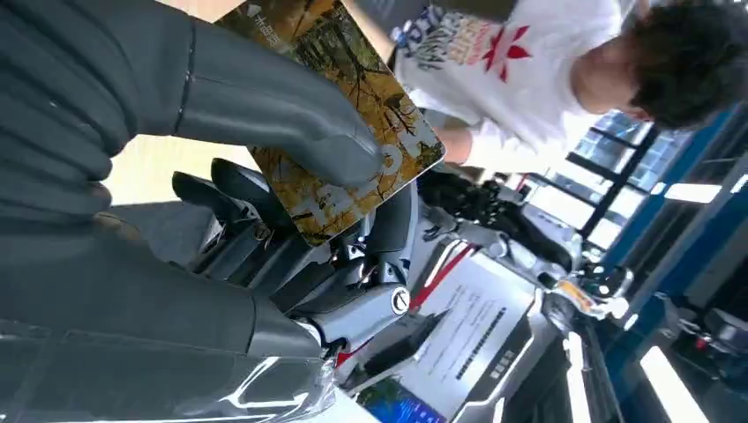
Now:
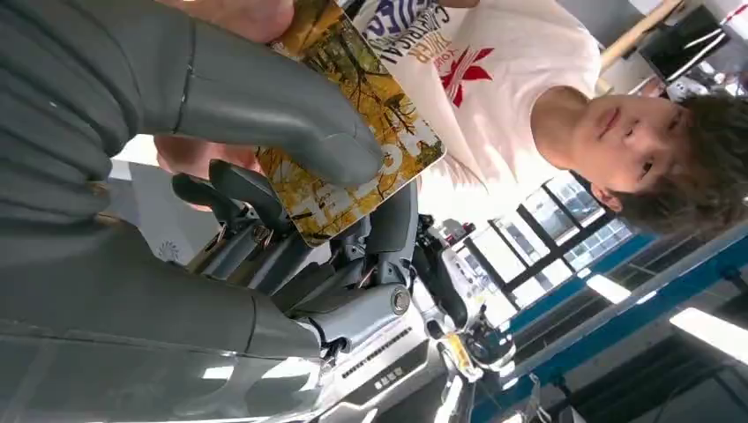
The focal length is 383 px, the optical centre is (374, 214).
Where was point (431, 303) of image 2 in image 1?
[533, 258]
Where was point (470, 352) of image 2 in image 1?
[588, 291]
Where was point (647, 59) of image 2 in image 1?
out of view
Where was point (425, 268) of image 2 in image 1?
[512, 229]
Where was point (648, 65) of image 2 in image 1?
out of view
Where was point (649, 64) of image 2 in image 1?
out of view
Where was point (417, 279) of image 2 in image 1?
[510, 243]
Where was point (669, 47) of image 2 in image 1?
out of view
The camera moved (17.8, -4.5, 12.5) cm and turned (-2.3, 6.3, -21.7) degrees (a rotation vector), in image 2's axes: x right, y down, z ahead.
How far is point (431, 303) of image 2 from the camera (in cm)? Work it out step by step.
Match in image 1: (533, 258)
Lens distortion: small
Corrected for the turn = (533, 258) rotated by (2.3, -6.3, 21.7) degrees = (463, 287)
Disparity in x = 463 - 431 = 32 px
Pixels from centre = 463 - 374 = 89 px
Depth = (focal length × move right - pixels from centre × move ahead) / disparity = (383 × 17.8 - 89 × 12.5) / 32 = (6817.4 - 1112.5) / 32 = 5704.9 / 32 = 178.3 cm
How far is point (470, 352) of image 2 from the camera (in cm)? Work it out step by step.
Match in image 1: (588, 291)
Lens distortion: small
Corrected for the turn = (588, 291) rotated by (2.3, -6.3, 21.7) degrees = (497, 334)
Disparity in x = 497 - 470 = 27 px
Pixels from centre = 497 - 374 = 123 px
Depth = (focal length × move right - pixels from centre × move ahead) / disparity = (383 × 17.8 - 123 × 12.5) / 27 = (6817.4 - 1537.5) / 27 = 5279.9 / 27 = 195.6 cm
